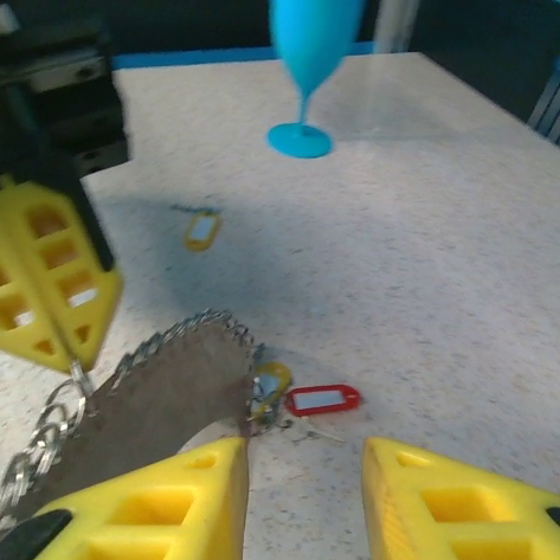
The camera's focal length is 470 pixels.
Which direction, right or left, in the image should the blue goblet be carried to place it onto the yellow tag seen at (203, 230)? left
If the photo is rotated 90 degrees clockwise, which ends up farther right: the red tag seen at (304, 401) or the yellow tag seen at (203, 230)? the yellow tag
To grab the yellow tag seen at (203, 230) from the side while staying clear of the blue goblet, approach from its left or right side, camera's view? left
